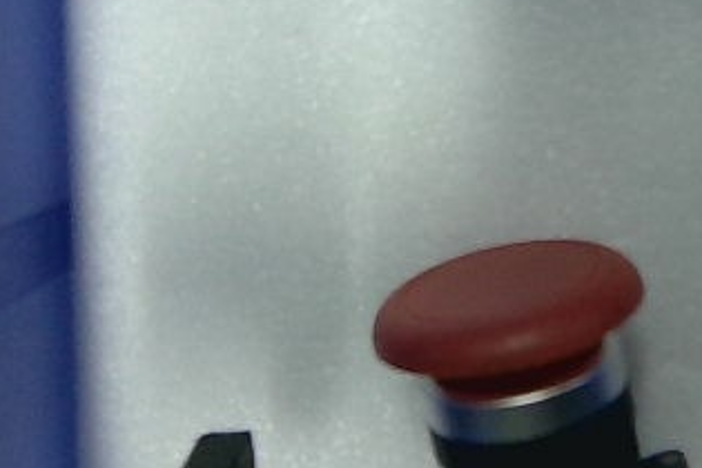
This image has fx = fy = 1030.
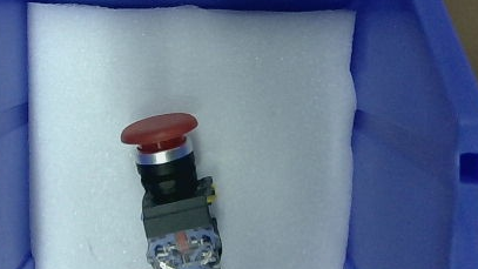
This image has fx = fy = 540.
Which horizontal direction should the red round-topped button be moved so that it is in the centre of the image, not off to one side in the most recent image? right
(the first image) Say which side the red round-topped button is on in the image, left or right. right
